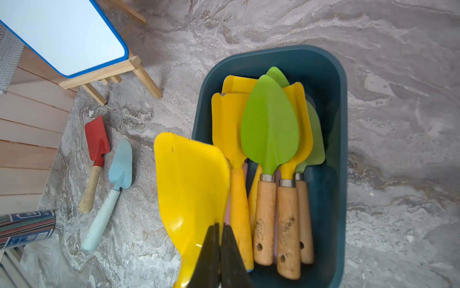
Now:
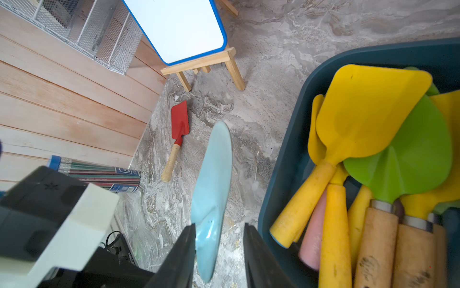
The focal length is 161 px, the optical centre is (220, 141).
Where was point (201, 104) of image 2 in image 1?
[120, 116]
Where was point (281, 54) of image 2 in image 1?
[190, 60]
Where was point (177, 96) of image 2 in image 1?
[91, 112]
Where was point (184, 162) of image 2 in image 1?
[109, 184]
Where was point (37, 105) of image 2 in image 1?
out of view
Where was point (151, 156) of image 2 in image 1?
[66, 187]
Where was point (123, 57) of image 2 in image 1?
[2, 71]
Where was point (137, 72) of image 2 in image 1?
[30, 89]
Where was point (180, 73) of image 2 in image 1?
[87, 85]
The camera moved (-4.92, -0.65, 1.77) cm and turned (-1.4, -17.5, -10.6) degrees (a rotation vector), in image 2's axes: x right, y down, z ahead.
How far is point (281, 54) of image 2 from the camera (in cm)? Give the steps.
Same point in image 1: (190, 60)
Lens distortion: small, but non-square pixels can throw off triangulation
Estimated depth ≈ 30.7 cm
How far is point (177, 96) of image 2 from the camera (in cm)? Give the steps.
Same point in image 1: (91, 112)
Lens distortion: small
Corrected for the turn = (91, 112) rotated by (1.4, 17.5, 10.6) degrees = (163, 97)
Disparity in x = 163 - 177 = -14 px
Pixels from centre = 163 - 220 = -57 px
Depth = (focal length × move right - pixels from centre × move ahead) / disparity = (161 × (-4.92) - (-57) × 1.77) / (-14) = (-792.12 - (-100.89)) / (-14) = -691.23 / (-14) = 49.4 cm
